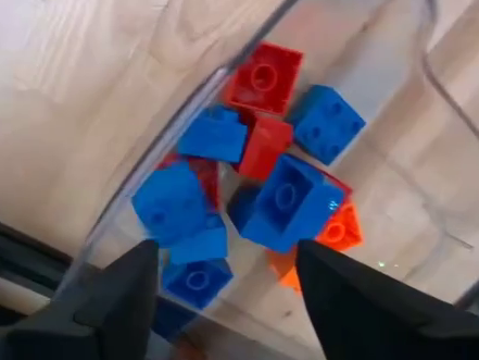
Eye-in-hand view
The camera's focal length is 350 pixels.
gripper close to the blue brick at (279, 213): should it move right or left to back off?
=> left
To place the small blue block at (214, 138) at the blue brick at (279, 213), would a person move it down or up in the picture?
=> down
